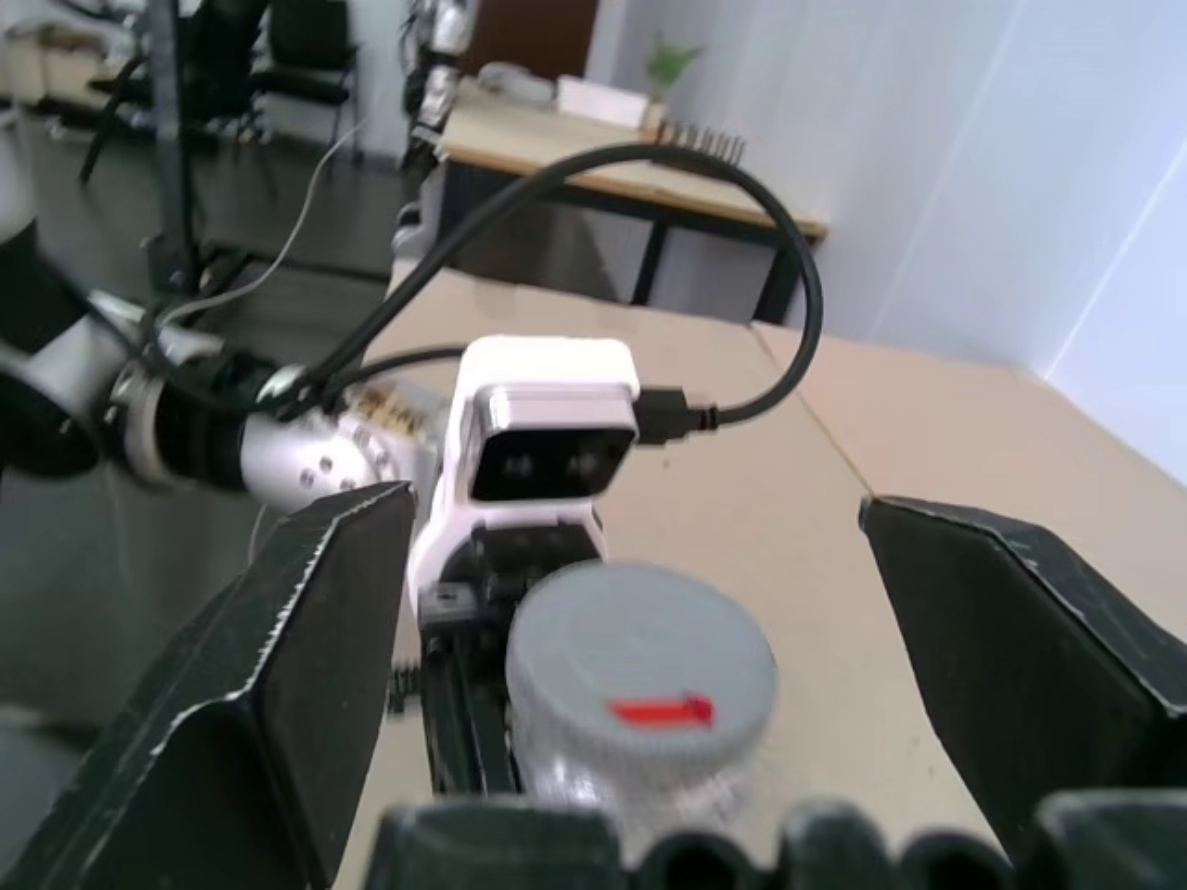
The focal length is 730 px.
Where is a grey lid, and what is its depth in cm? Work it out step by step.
Location: (607, 638)
Edges: (510, 641), (773, 699)
Span in the image = √((773 − 510)² + (699 − 641)²) = 269 px
Real span ≈ 5.2 cm
Distance from the camera = focal length × real span ÷ span in the image = 730 × 5.2 ÷ 269 = 14.1 cm
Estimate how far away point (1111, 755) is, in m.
0.060
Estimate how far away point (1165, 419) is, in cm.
70.2
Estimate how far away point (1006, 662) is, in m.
0.072
